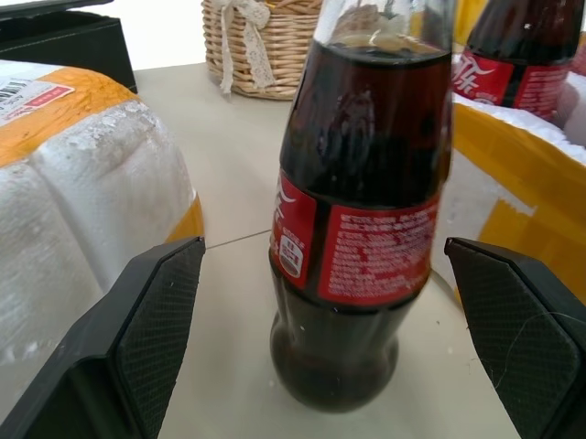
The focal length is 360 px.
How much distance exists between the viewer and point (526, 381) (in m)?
0.07

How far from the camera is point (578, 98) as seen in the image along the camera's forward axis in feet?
0.54

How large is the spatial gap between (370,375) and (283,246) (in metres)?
0.08

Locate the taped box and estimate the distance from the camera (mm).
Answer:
(83, 192), 133 mm

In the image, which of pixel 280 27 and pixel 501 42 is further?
pixel 280 27

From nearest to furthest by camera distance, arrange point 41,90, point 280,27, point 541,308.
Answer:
1. point 541,308
2. point 41,90
3. point 280,27

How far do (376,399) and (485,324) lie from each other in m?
0.10

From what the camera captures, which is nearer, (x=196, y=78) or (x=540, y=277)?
(x=540, y=277)

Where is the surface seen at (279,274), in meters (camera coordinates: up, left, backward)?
(-0.017, 0.004, -0.116)

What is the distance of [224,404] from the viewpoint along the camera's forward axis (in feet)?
0.52

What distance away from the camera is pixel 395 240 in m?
0.10

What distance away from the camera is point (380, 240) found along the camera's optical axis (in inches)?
3.72

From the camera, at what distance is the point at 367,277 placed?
10.1 cm

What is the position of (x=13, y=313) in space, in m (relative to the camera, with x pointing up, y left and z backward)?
(-0.029, 0.086, -0.111)

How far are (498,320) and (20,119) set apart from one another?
0.17 meters

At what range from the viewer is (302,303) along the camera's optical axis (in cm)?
11.3

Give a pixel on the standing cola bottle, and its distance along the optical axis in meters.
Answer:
[362, 230], 0.093 meters

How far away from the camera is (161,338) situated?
0.236ft

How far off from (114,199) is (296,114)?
3.66 inches
